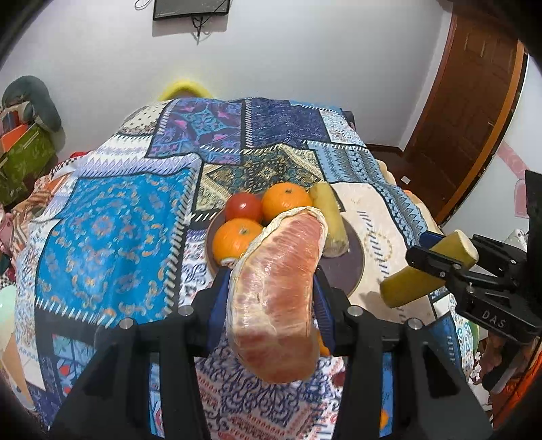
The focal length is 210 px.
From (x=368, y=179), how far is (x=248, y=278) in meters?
0.413

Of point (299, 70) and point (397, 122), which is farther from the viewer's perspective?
point (397, 122)

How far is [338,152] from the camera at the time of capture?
0.451 metres

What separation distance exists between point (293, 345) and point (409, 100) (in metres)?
2.203

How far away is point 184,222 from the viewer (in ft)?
0.826

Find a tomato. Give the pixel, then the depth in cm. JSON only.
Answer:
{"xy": [244, 206], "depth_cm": 24.0}

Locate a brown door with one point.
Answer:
(474, 112)

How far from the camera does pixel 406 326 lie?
0.198 feet

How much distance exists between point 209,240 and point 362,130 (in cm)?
180.0

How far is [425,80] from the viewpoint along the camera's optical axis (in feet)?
4.094

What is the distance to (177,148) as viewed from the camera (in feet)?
1.110

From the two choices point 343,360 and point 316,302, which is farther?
point 343,360

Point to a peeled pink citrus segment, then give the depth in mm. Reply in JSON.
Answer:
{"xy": [278, 298], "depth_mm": 92}

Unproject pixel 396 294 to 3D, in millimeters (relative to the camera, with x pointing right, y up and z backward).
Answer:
(118, -72, -162)

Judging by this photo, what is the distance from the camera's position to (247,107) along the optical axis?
49.6 centimetres

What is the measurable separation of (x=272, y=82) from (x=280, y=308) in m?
1.330

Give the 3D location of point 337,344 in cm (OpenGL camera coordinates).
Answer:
(2.4, -4.6, -6.2)

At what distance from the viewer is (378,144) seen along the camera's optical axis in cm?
177.2

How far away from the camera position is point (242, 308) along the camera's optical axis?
0.291ft

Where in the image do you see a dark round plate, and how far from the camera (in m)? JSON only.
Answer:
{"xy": [349, 267], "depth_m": 0.229}

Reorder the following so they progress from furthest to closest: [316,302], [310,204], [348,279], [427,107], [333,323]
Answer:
[427,107], [310,204], [348,279], [316,302], [333,323]
